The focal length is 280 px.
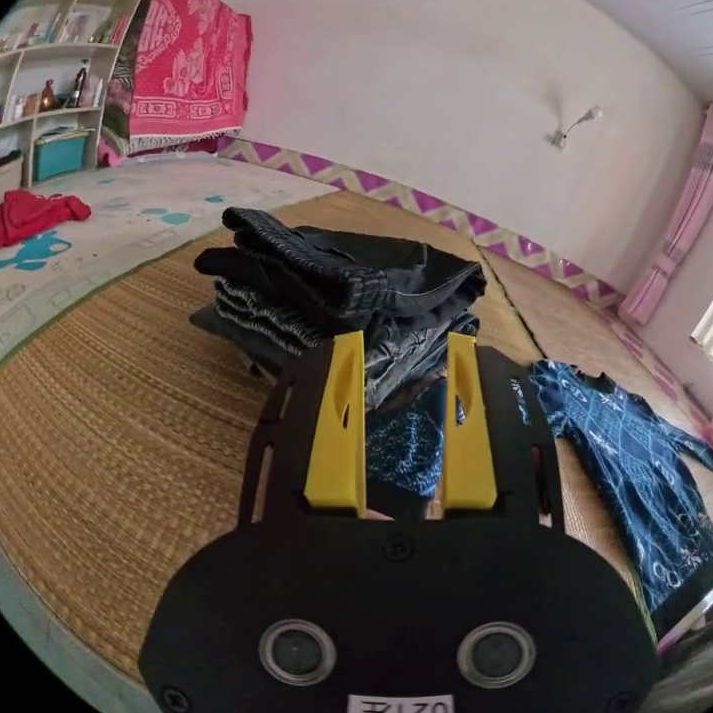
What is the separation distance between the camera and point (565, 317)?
3.577 feet

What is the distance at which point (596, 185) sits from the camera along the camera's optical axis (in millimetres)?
1286

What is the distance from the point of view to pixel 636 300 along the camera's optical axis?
1414mm

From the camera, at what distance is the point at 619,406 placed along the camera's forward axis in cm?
58.3

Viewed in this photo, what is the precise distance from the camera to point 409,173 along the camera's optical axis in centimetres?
158.8

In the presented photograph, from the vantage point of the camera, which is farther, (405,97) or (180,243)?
(405,97)

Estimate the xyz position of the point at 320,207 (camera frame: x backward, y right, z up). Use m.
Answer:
(-1.149, -0.177, 0.647)

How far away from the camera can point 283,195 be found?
1.137m

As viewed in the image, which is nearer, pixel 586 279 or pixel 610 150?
pixel 610 150

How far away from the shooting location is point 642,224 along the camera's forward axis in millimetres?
1291

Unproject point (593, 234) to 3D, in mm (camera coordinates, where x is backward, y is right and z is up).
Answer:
(-1497, 1741, 895)

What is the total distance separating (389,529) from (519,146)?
7.015 feet

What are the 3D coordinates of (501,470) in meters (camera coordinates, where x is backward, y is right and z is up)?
(-0.065, 0.037, -0.031)

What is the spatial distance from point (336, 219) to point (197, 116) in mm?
1155

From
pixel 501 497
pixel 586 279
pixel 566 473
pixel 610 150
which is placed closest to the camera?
pixel 501 497

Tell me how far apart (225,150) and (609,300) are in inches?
128.39

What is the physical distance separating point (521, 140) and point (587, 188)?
0.610 meters

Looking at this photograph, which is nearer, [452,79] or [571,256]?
[452,79]

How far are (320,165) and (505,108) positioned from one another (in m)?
1.290

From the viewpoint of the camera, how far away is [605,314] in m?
1.553

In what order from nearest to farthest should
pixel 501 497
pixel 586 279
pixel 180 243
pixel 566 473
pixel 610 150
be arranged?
pixel 501 497, pixel 566 473, pixel 180 243, pixel 610 150, pixel 586 279

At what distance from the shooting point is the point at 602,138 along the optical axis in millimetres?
1070

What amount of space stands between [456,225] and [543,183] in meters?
0.704
